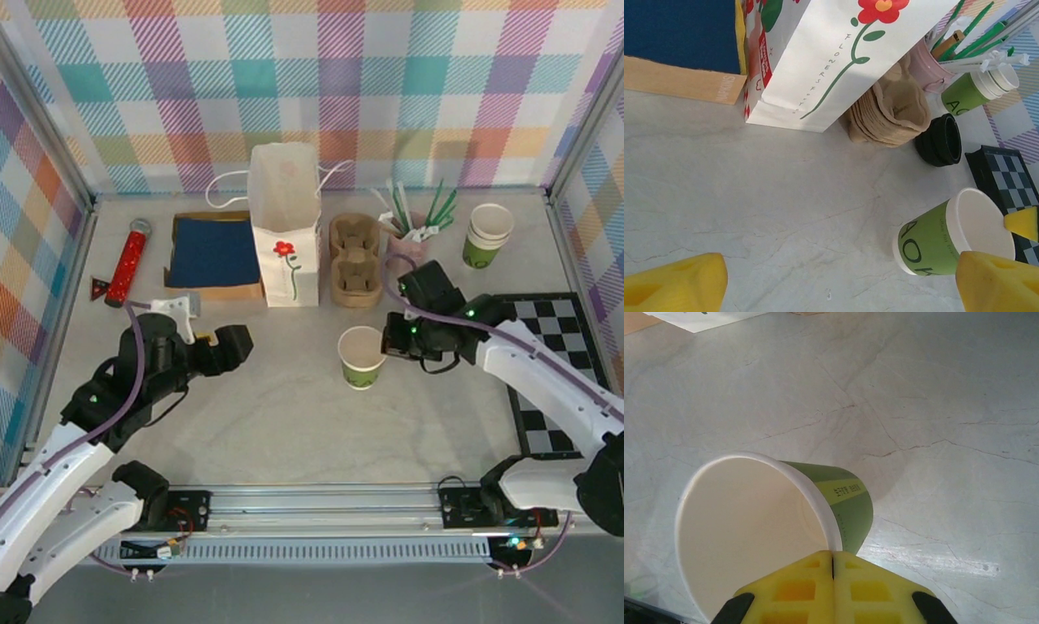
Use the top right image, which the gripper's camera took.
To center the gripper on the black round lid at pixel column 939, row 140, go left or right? right
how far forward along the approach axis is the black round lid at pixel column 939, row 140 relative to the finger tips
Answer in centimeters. about 36.1 cm
